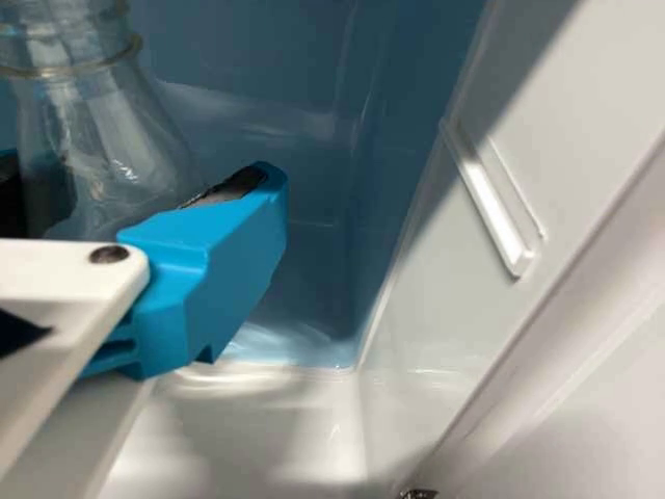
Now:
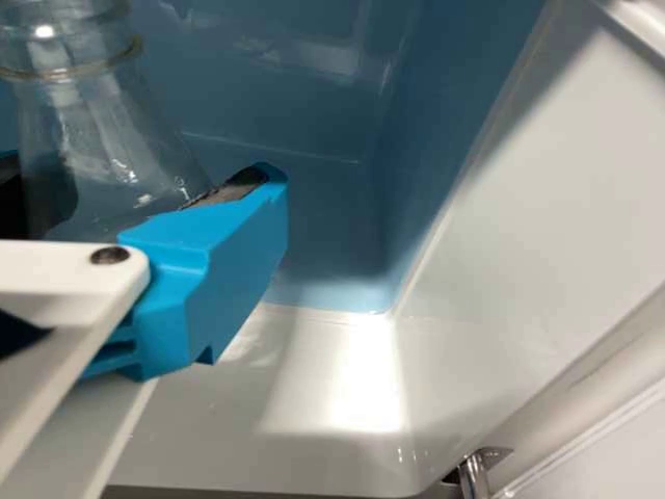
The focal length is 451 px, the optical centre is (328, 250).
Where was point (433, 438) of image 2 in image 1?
[380, 481]
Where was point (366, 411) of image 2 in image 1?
[330, 458]
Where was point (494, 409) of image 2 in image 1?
[413, 457]
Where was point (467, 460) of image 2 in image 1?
[404, 496]
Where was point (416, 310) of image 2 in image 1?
[371, 366]
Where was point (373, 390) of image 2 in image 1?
[337, 438]
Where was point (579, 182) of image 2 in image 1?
[452, 283]
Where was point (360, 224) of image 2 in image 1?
[331, 283]
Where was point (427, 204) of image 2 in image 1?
[376, 275]
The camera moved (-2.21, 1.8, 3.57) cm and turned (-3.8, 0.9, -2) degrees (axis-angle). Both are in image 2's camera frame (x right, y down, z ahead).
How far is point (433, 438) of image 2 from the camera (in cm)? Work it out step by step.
Match in image 1: (380, 481)
Lens distortion: small
Without the rotation = (380, 481) rotated by (3.8, -0.9, 2) degrees = (364, 446)
Disparity in x = 364 - 433 = -69 px
Pixels from centre = 364 - 328 = 36 px
Depth = (focal length * move right - pixels from centre * move ahead) / disparity = (451 * (-2.21) - 36 * 3.57) / (-69) = (-996.71 - 128.52) / (-69) = -1125.23 / (-69) = 16.3 cm
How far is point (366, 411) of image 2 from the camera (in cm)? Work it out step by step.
Match in image 1: (330, 458)
Lens distortion: small
Without the rotation = (330, 458) rotated by (3.8, -0.9, 2) degrees = (316, 423)
Disparity in x = 316 - 366 = -50 px
Pixels from centre = 316 - 328 = -12 px
Depth = (focal length * move right - pixels from centre * move ahead) / disparity = (451 * (-2.21) - (-12) * 3.57) / (-50) = (-996.71 - (-42.84)) / (-50) = -953.87 / (-50) = 19.1 cm
